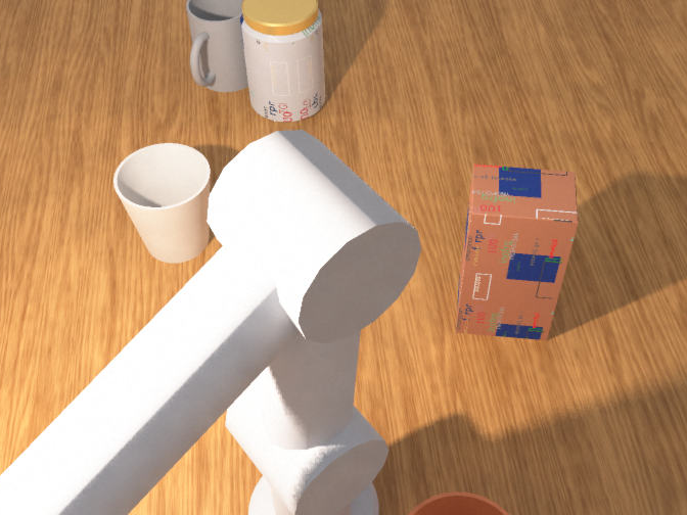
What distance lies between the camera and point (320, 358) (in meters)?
0.50

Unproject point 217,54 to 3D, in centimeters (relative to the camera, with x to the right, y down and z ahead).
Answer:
(-14.7, -23.6, 104.0)

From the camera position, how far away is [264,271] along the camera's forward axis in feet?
1.43

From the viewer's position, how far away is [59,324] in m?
0.86

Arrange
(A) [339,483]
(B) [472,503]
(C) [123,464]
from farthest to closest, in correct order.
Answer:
(B) [472,503] > (A) [339,483] > (C) [123,464]

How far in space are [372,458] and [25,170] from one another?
59.5 centimetres

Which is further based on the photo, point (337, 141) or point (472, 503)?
point (337, 141)

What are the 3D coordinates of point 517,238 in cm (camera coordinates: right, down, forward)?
(14.5, -1.6, 73.2)

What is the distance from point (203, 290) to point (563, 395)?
457mm

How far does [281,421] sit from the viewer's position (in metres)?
0.55

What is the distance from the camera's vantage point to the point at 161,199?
3.030ft

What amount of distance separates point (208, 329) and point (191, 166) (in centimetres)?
48.3

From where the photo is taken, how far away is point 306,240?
422mm

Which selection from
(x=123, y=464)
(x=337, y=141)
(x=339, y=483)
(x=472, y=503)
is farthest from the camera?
(x=337, y=141)

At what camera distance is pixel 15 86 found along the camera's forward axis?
1095mm

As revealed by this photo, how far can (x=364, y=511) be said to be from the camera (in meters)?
0.69

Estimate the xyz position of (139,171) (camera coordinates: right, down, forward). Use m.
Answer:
(-0.202, -0.086, 0.889)

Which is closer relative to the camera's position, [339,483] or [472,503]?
[339,483]

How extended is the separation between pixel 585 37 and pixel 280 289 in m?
0.85

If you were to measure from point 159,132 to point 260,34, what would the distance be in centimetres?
17.5

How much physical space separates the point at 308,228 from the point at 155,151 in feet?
1.64

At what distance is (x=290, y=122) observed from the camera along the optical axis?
104.3 cm
